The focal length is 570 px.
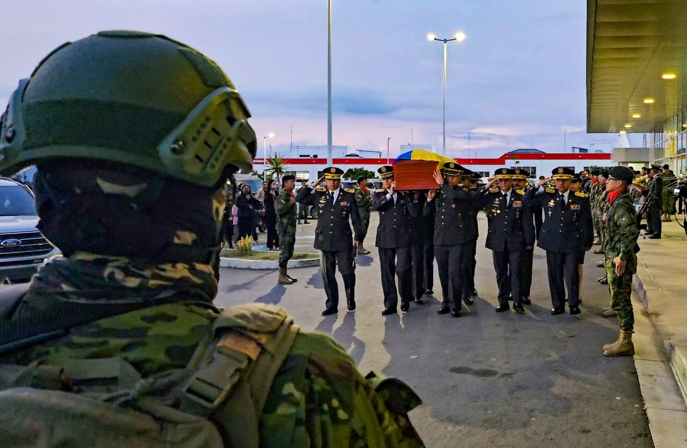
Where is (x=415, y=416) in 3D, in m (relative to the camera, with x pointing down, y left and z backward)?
(1.42, -0.53, -4.20)

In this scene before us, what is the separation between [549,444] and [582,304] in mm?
4523

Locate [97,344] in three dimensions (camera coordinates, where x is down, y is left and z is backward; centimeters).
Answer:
(21, 44, -101)

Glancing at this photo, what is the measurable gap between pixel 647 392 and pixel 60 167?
4.69 metres

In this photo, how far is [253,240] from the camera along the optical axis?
15.9 metres

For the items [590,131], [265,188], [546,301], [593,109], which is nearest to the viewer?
[546,301]

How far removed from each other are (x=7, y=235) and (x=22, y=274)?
593mm

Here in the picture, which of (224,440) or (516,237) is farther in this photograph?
(516,237)

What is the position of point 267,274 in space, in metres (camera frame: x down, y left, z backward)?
(0.95, 1.43, -10.59)

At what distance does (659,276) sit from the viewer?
866 centimetres

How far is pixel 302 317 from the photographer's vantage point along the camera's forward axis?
7.28 m

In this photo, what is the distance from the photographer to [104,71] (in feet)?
3.52

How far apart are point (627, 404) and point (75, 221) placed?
4.45 metres

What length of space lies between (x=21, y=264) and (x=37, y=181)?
7857 millimetres

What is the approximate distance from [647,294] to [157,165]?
786 cm

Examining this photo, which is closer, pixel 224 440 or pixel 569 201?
pixel 224 440

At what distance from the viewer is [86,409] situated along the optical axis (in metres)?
0.88

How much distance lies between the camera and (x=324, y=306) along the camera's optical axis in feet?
25.9

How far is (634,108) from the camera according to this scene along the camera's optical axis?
71.1 feet

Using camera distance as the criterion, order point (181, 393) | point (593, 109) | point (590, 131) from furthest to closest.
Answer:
point (590, 131)
point (593, 109)
point (181, 393)

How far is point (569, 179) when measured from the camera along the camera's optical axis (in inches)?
300

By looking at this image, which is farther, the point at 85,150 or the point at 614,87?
the point at 614,87

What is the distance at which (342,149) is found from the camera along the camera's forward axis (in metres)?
63.2
